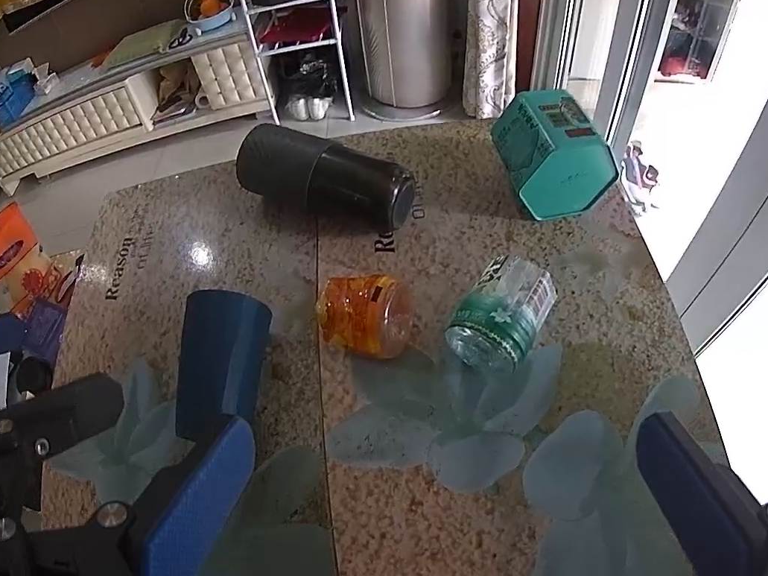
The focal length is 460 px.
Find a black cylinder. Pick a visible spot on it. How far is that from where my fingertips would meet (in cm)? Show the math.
Where the fingertips would meet: pixel (451, 410), depth ≈ 12.9 cm
Black cylinder: pixel (316, 175), depth ≈ 40.2 cm
Ahead = object depth − fingertip depth = 40.2 − 12.9 = 27.3 cm
Right of the fingertips ≈ -12.2 cm
Down from the fingertips ≈ -13.7 cm
Total distance = √(ahead² + right² + down²) = √(27.3² + (-12.2)² + (-13.7)²) = 32.9 cm
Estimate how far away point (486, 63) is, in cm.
148.7
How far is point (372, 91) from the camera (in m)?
1.71
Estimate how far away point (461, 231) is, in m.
0.45
